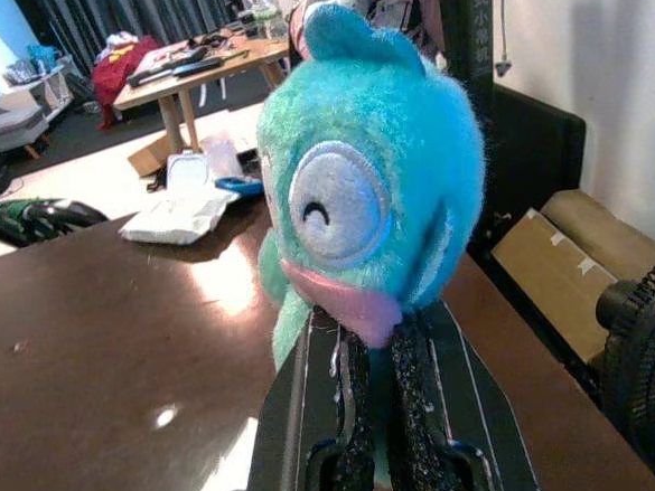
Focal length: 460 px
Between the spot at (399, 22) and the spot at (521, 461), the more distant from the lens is the spot at (399, 22).
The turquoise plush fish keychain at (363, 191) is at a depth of 79 mm.
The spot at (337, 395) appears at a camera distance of 72 mm.
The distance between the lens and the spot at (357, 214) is 79 mm.
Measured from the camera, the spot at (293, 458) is 63 mm away.
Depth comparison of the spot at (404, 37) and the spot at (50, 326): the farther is the spot at (50, 326).
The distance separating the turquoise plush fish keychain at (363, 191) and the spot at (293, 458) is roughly 43 mm.
